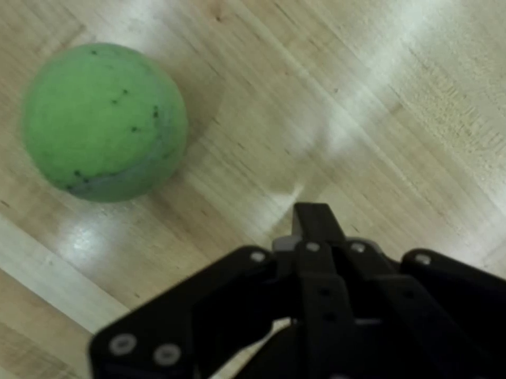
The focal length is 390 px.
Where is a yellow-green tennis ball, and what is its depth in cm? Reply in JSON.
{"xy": [103, 107], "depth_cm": 13.5}
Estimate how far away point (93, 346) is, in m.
0.081
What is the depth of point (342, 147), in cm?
20.4
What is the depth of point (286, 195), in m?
0.210
